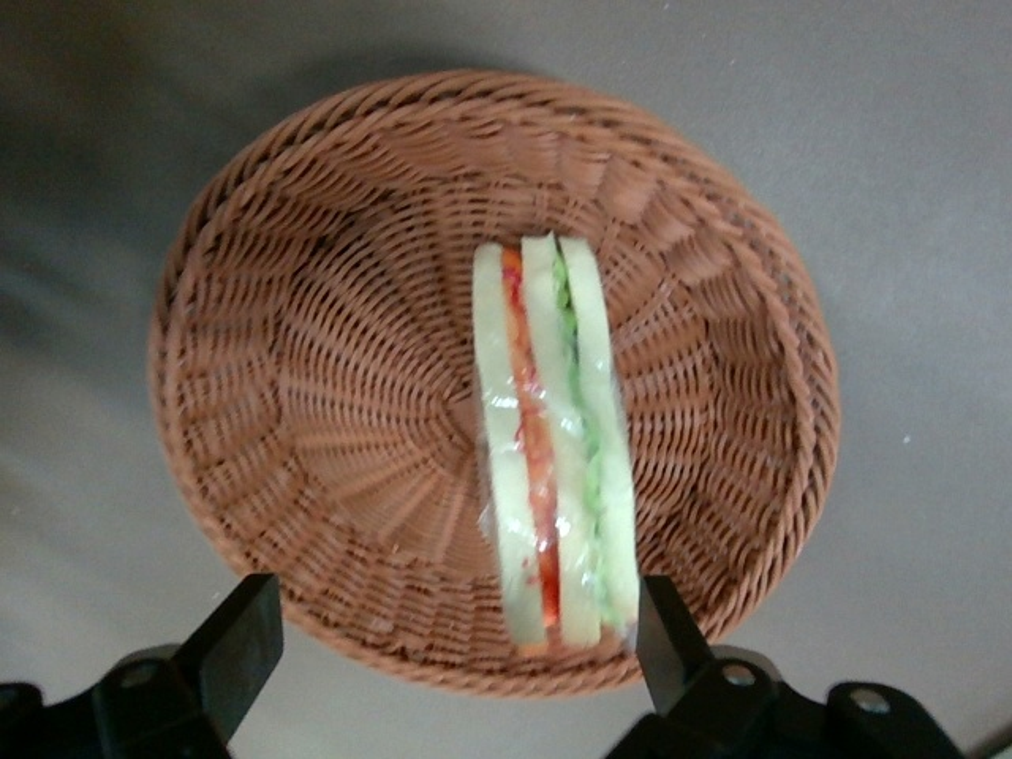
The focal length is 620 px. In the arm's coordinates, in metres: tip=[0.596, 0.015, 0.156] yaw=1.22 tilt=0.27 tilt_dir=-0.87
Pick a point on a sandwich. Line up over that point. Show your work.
Sandwich: pixel (560, 473)
Spot straight below the gripper: (493, 483)
Offset right in the picture ≈ 0.022 m
Offset up in the picture ≈ 0.003 m
Picture right, in the arm's axes = (cos(yaw), sin(yaw)) = (cos(1.22), sin(1.22)) = (0.344, 0.939)
Picture up, in the arm's axes = (-sin(yaw), cos(yaw)) = (-0.939, 0.344)
Move = offset right × picture right + offset up × picture up = 0.022 × (0.344, 0.939) + 0.003 × (-0.939, 0.344) = (0.005, 0.022) m
Target = tip + move = (0.596, 0.015) + (0.005, 0.022) = (0.601, 0.037) m
Distance to move = √(0.005² + 0.022²) = 0.023 m
Lined up before the move (within 0.02 m)? 0.023 ≥ 0.02, so no
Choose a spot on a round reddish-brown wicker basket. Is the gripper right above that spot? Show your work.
Round reddish-brown wicker basket: pixel (313, 362)
Spot straight below the gripper: (493, 483)
Offset right in the picture ≈ -0.102 m
Offset up in the picture ≈ 0.008 m
Picture right, in the arm's axes = (cos(yaw), sin(yaw)) = (cos(1.22), sin(1.22)) = (0.344, 0.939)
Picture up, in the arm's axes = (-sin(yaw), cos(yaw)) = (-0.939, 0.344)
Move = offset right × picture right + offset up × picture up = -0.102 × (0.344, 0.939) + 0.008 × (-0.939, 0.344) = (-0.043, -0.093) m
Target = tip + move = (0.596, 0.015) + (-0.043, -0.093) = (0.553, -0.078) m
Distance to move = √((-0.043)² + (-0.093)²) = 0.102 m
Lined up (within 0.02 m)? 0.102 ≥ 0.02, so no
